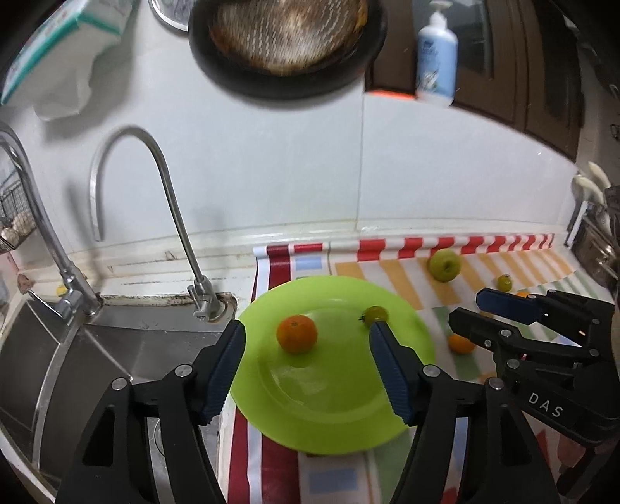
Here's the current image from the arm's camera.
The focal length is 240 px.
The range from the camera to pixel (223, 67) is 0.180 m.
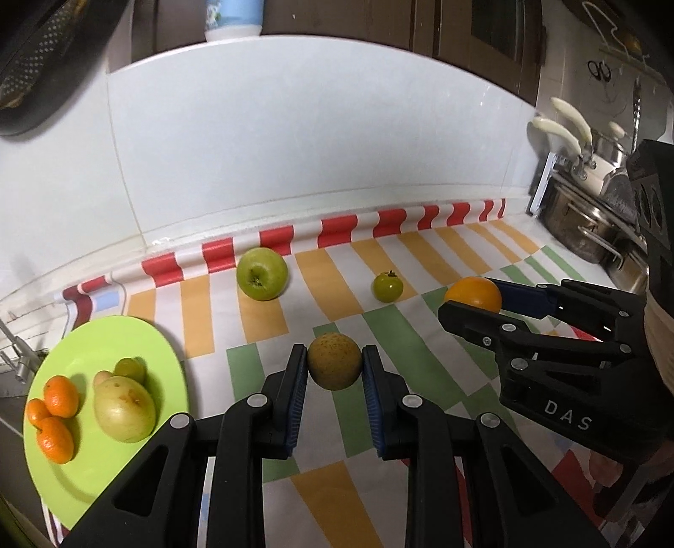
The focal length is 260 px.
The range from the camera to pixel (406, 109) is 0.261 m.
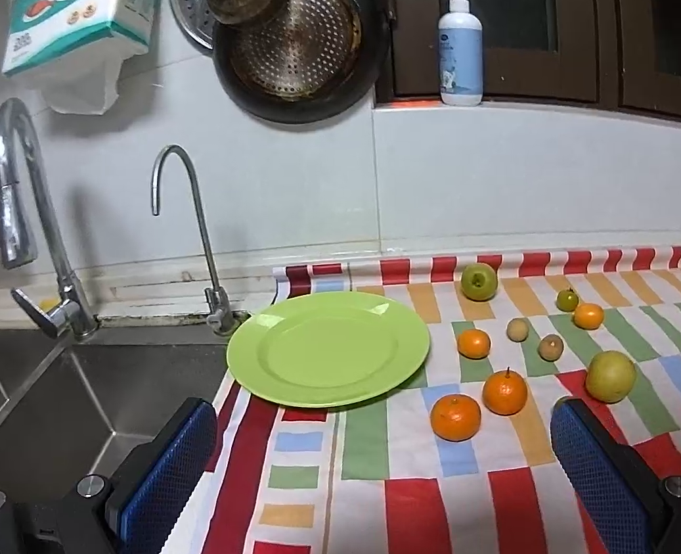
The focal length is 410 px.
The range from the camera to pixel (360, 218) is 0.564 m.
